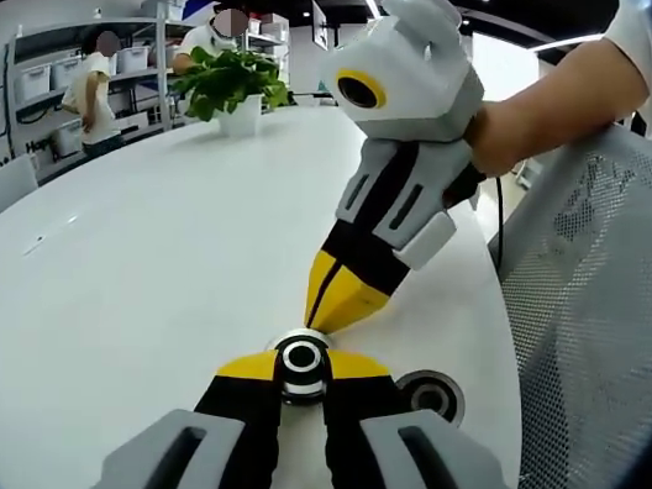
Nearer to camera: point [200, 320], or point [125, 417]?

Point [125, 417]

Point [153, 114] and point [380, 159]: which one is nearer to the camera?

Point [380, 159]

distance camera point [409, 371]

13.9 centimeters

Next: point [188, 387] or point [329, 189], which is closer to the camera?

Point [188, 387]

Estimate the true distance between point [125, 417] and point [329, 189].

34.6 centimeters

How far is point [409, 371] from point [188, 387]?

13.0 centimeters

